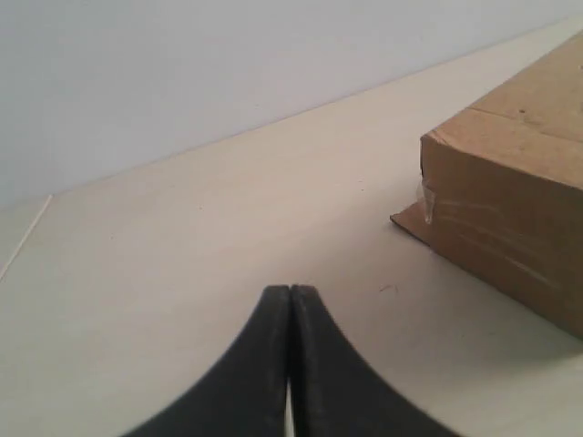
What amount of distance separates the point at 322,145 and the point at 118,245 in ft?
0.855

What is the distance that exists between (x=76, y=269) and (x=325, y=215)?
0.271m

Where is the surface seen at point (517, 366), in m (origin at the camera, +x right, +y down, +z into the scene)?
(0.132, 0.098, 0.263)

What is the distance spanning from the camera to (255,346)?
8.4cm

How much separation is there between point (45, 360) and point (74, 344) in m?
0.025

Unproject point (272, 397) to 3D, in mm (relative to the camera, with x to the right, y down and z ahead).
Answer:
(-3, 30, 68)

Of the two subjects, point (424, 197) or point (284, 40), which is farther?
point (284, 40)

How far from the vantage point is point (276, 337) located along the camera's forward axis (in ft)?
0.290

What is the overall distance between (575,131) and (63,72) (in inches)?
21.19

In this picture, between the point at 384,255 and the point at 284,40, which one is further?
the point at 284,40

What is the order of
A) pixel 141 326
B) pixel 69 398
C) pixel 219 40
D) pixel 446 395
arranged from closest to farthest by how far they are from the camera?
pixel 446 395, pixel 69 398, pixel 141 326, pixel 219 40

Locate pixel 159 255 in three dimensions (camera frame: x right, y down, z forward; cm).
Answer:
(-13.2, 5.8, 45.5)

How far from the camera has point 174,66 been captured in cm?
57.1

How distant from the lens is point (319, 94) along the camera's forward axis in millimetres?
636

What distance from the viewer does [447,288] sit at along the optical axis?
0.321 meters

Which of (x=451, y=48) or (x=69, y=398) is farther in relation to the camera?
(x=451, y=48)

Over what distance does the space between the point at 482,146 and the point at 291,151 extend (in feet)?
1.010

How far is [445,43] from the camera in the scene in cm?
63.3

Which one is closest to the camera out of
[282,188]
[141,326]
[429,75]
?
[141,326]

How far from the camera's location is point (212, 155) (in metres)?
0.611

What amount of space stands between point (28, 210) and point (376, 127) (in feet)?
1.602

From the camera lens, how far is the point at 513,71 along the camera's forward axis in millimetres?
570

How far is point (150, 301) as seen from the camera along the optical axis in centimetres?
40.2
